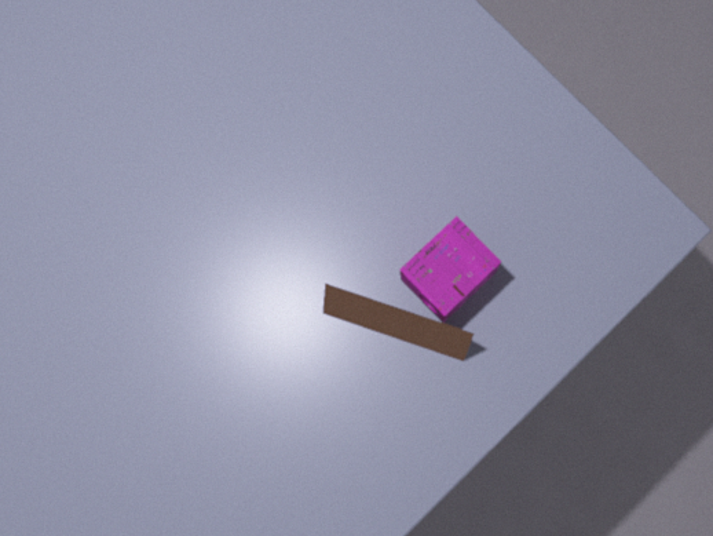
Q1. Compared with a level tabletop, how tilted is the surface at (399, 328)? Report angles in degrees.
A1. 67 degrees

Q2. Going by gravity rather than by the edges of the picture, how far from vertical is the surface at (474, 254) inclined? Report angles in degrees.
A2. 90 degrees

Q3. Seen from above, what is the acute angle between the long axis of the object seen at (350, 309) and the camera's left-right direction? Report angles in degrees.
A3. 20 degrees

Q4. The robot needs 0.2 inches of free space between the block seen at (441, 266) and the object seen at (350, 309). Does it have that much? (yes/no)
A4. Yes

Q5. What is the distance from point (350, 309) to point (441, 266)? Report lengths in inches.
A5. 4.1 inches

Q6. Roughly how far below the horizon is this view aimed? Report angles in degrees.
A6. 79 degrees

